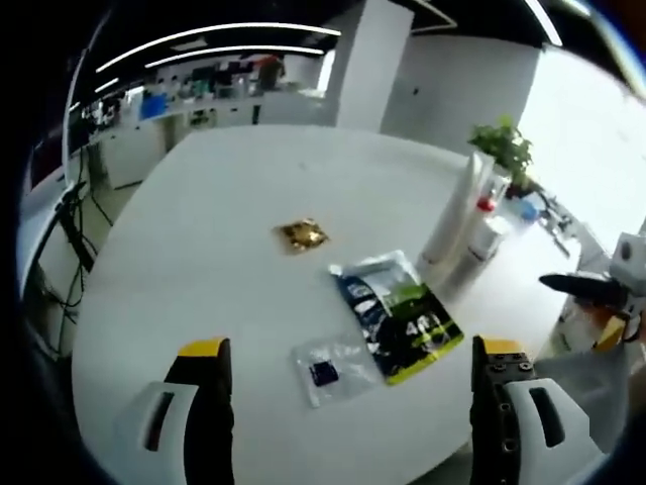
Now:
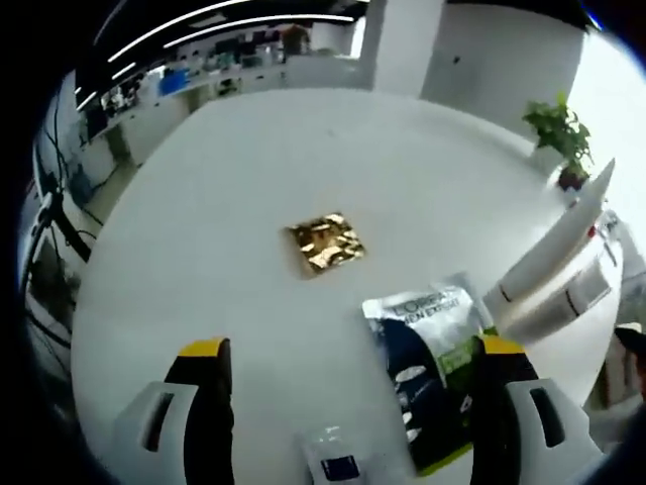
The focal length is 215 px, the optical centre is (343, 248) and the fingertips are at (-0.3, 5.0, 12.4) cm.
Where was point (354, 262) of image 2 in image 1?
[323, 245]
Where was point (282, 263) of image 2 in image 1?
[274, 246]
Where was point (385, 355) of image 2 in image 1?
[348, 297]
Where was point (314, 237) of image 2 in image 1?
[295, 232]
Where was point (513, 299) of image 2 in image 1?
[433, 261]
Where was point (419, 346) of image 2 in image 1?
[369, 291]
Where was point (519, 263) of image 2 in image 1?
[431, 235]
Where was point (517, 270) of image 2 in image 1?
[430, 239]
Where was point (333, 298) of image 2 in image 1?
[311, 265]
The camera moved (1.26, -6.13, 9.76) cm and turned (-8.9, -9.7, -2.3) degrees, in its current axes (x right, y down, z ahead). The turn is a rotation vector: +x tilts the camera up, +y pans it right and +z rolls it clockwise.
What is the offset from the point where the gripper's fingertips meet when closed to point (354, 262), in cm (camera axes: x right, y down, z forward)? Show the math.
Match in image 1: (323, 245)
Lens distortion: small
With the camera's turn undone = (323, 245) rotated by (8.9, 9.7, 2.3) degrees = (360, 211)
Shift in y = 211 − 262 = -51 px
Pixels from centre = 211 − 248 = -37 px
Depth = (focal length × move down − pixels from centre × move ahead) ÷ shift = (215 × (-6.13) − (-37) × 9.76) ÷ (-51) = (-1317.95 − (-361.12)) ÷ (-51) = -956.83 ÷ (-51) = 18.8 cm
Right of the camera = (x − centre x) × depth ÷ focal length = (354 − 343) × 18.8 ÷ 215 = 1.0 cm
Down from the camera = (y − centre y) × depth ÷ focal length = (262 − 248) × 18.8 ÷ 215 = 1.2 cm
Offset = (right, down, depth) − fingertips = (1.0, 1.2, 18.8) − (-0.3, 5.0, 12.4) = (1.3, -3.8, 6.4) cm
Between the fingers? no
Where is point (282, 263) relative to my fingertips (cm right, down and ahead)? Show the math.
Match in image 1: (274, 246)
Lens distortion: small
With the camera's turn undone = (274, 246) rotated by (8.9, 9.7, 2.3) degrees = (313, 211)
Shift in y = 211 − 263 = -52 px
Pixels from centre = 211 − 248 = -37 px
Depth = (focal length × move down − pixels from centre × move ahead) ÷ shift = (215 × (-6.13) − (-37) × 9.76) ÷ (-52) = (-1317.95 − (-361.12)) ÷ (-52) = -956.83 ÷ (-52) = 18.4 cm
Right of the camera ≈ -5.4 cm
Down from the camera ≈ 1.3 cm
Offset = (right, down, depth) − fingertips = (-5.4, 1.3, 18.4) − (-0.3, 5.0, 12.4) = (-5.1, -3.7, 6.0) cm
Between the fingers? no
